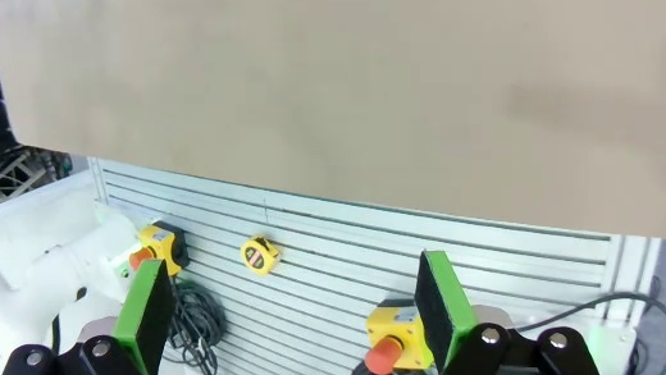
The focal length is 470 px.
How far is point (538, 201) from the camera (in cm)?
31.9
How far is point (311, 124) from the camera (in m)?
0.427
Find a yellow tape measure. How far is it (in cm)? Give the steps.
Pixel: (259, 255)
Edge pixels: (247, 242), (271, 266)
Size in pixels = √((271 − 247)² + (266 − 242)²) = 34 px
Physical size ≈ 5.4 cm
Depth = focal length × physical size / size in pixels = 470 × 5.4 / 34 = 74.6 cm
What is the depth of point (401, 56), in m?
0.355
